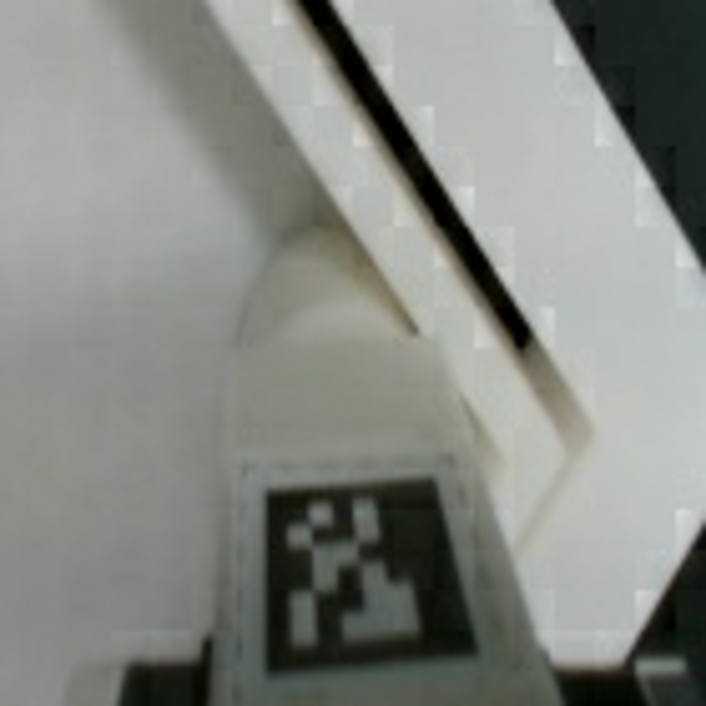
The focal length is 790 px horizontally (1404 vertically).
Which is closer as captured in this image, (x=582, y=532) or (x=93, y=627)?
(x=582, y=532)

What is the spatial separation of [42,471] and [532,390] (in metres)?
0.087

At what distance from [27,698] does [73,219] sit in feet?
0.182

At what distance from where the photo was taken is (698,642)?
16.6 centimetres

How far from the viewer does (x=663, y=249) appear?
119mm

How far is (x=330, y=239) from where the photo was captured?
0.418ft

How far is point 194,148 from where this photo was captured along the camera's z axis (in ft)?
0.444

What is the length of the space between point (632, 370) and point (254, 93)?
0.066 meters

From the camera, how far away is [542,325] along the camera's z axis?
0.119 metres

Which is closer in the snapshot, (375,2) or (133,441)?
(375,2)

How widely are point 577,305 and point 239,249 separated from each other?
0.188 feet

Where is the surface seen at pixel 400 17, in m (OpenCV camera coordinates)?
(0.007, -0.026, 0.109)

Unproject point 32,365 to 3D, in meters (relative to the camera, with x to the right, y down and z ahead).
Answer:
(-0.057, 0.001, 0.141)

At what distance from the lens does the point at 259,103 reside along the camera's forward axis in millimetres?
135

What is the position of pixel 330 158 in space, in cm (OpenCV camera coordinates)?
(-0.3, -1.6, 11.2)

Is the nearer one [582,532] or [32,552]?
[582,532]

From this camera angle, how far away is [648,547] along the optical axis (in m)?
0.127

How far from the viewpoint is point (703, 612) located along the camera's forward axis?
0.165 meters

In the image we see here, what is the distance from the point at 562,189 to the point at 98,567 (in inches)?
3.64

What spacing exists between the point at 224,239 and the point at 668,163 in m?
0.080

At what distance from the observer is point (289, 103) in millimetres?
110
